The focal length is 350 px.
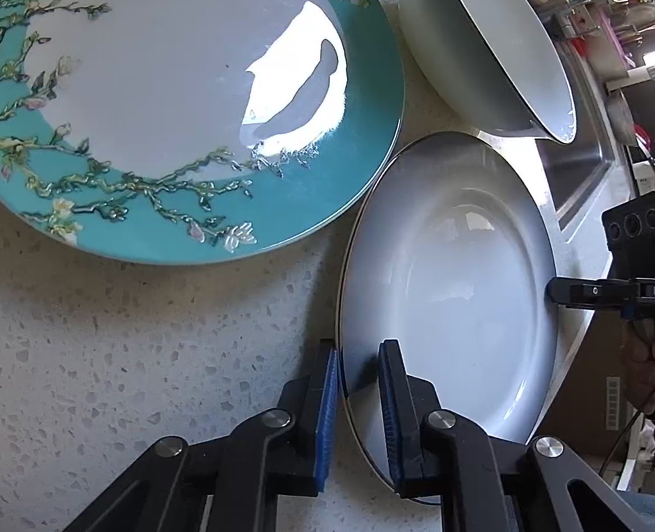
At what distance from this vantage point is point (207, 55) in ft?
0.442

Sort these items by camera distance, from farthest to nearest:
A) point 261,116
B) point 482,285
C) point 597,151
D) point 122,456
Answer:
point 597,151
point 482,285
point 261,116
point 122,456

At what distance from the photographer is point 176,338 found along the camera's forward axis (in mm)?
122

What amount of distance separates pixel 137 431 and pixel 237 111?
137 millimetres

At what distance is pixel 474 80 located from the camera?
0.162m

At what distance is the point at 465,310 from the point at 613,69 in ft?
3.852

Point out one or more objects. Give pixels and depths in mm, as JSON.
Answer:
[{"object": "speckled white stone countertop", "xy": [84, 353], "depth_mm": 101}, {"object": "round grey-white gradient ceramic plate", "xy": [454, 285], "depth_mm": 195}]

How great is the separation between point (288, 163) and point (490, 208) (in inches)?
5.58

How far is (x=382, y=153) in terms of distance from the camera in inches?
6.20

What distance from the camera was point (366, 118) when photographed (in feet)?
0.547

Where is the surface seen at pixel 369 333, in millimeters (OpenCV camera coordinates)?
(18, 29, 148)

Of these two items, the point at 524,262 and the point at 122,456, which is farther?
the point at 524,262

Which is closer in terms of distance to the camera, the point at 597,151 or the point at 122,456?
the point at 122,456

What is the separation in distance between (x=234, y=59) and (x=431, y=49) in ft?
0.369

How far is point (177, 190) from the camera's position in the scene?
12.1 cm

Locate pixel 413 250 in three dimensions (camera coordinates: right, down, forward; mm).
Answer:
(44, -8, 178)

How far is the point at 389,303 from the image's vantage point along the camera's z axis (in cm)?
16.1

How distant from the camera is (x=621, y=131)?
30.36 inches
